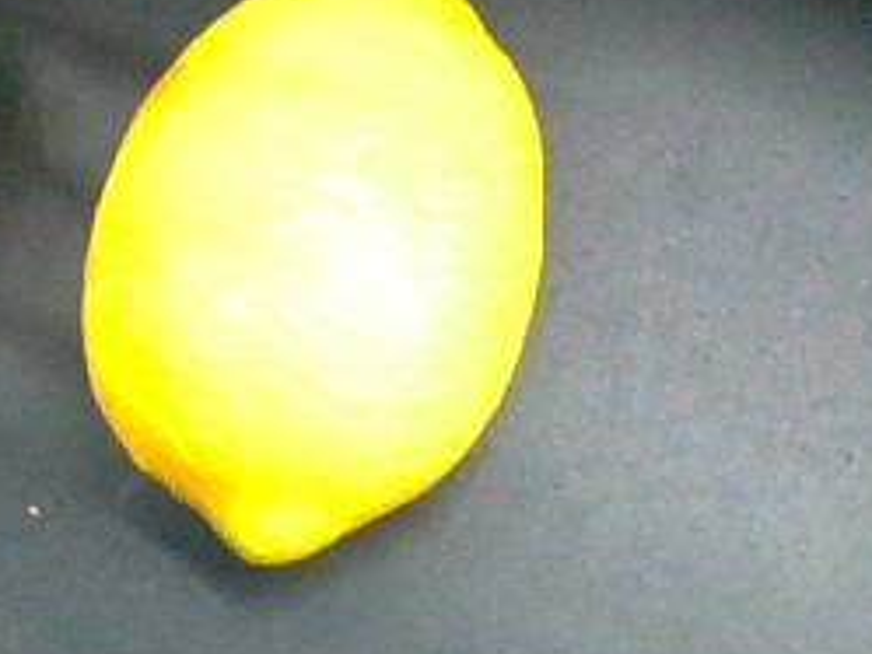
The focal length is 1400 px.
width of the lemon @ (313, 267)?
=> 73 mm
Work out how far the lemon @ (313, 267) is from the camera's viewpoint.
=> It's 178 mm away.
